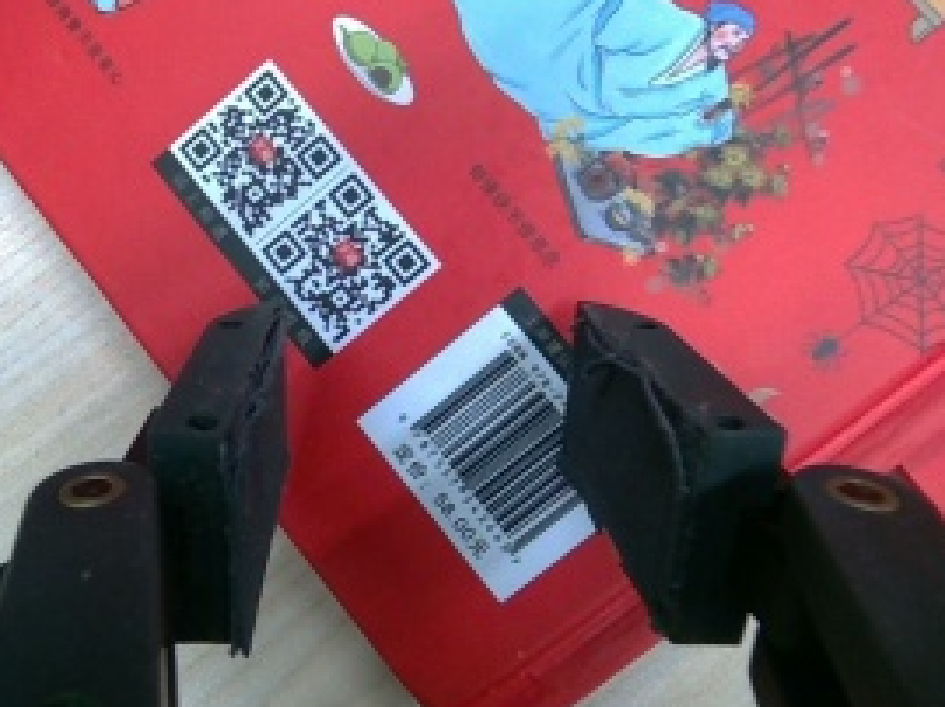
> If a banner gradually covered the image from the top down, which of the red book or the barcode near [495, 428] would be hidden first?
The red book
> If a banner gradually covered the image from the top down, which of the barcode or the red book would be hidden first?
The red book
